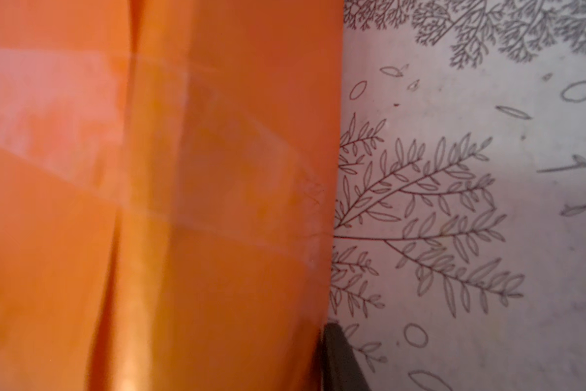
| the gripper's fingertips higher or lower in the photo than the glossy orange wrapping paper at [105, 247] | Lower |
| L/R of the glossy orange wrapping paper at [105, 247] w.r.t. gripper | Left |
